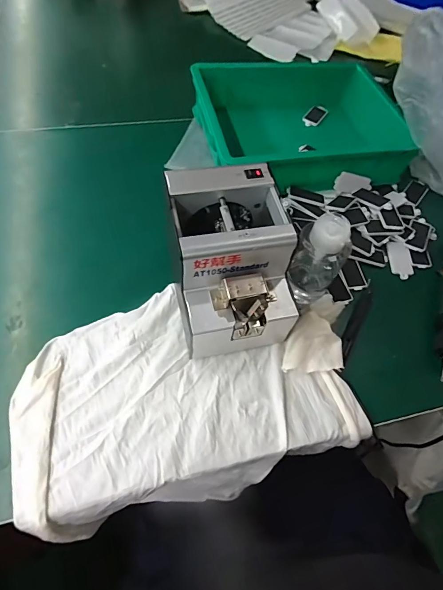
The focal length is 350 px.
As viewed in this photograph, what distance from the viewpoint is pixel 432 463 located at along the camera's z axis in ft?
2.697

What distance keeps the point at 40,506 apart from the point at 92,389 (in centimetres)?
12.0

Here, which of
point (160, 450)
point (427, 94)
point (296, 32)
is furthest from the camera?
point (296, 32)

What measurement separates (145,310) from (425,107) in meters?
0.488

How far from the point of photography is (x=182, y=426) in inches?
15.78

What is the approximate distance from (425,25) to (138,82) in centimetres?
52.3

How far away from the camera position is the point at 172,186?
0.389 meters

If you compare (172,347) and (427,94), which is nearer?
(172,347)

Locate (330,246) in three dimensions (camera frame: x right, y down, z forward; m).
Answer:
(0.120, -0.053, 0.390)

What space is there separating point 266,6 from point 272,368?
3.076 feet

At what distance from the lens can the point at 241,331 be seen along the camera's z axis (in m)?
0.399

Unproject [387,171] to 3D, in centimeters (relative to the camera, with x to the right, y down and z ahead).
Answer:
(28.1, -20.8, 59.7)

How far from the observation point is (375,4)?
808mm

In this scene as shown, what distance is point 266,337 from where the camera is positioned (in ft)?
1.508

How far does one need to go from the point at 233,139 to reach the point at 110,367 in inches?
17.93

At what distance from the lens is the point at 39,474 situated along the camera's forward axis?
0.361 m

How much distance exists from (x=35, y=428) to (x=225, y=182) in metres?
0.340

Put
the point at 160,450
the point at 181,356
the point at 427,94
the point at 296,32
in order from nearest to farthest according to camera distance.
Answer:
the point at 160,450 < the point at 181,356 < the point at 427,94 < the point at 296,32

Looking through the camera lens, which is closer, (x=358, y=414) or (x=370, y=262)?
(x=358, y=414)

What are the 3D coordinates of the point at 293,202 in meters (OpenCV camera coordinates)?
(0.110, -0.141, 0.541)

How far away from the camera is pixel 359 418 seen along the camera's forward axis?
0.419m

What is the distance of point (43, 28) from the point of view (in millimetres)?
937

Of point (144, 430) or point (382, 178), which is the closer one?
point (144, 430)
